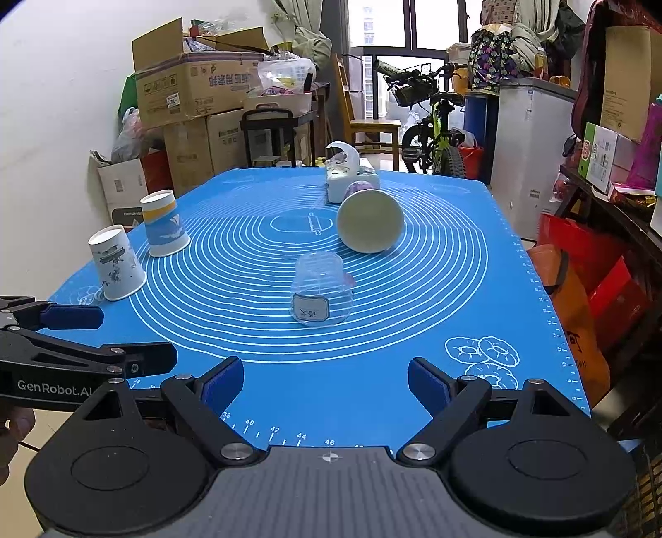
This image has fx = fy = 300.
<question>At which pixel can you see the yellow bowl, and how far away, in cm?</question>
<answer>There isn't a yellow bowl in this view.</answer>
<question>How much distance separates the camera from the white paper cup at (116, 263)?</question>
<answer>The white paper cup at (116, 263) sits about 30.6 centimetres away.</answer>
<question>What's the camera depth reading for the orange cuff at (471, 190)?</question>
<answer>I can't tell, because I don't see any orange cuff.</answer>
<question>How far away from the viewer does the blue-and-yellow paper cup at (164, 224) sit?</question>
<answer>I'd say 38.5 centimetres.</answer>
